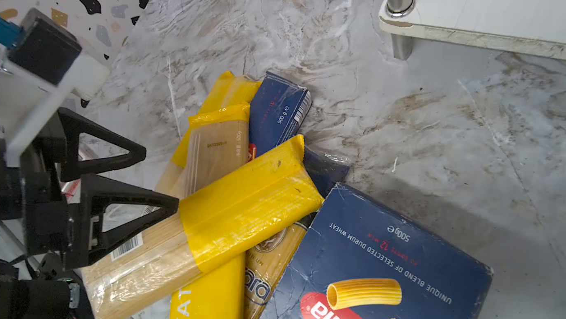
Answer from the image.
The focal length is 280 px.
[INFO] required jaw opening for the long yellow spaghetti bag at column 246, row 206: 81 millimetres
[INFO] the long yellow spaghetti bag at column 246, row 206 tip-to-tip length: 258 millimetres
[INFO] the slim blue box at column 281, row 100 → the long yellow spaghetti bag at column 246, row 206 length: 143 millimetres
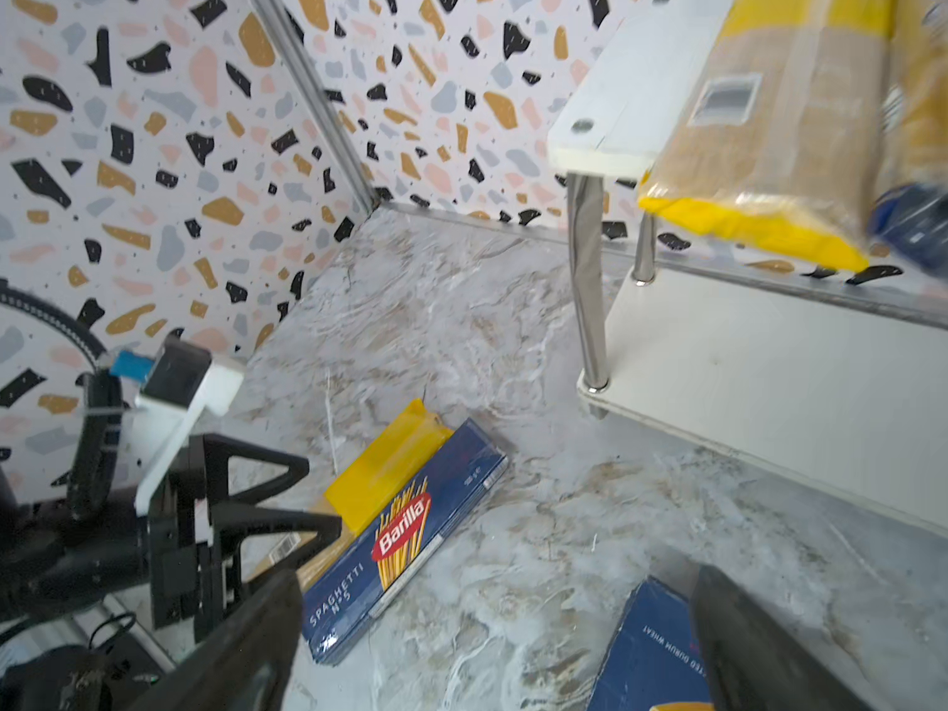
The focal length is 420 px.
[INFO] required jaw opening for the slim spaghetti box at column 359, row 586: 73 millimetres
